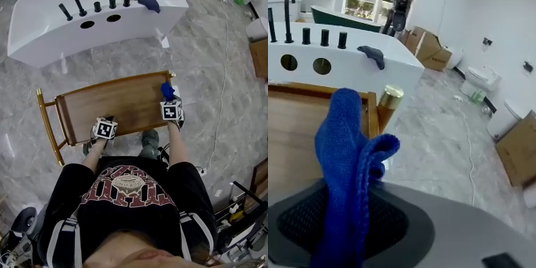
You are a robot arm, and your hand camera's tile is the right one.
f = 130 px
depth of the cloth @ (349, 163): 9.1 cm
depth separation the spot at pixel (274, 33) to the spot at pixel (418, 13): 243.8 cm
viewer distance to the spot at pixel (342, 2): 210.3 cm
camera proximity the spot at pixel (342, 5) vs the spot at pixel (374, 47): the spot at pixel (374, 47)
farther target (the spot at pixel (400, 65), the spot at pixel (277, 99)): the spot at pixel (400, 65)
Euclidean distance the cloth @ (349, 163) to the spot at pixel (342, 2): 394.7 cm
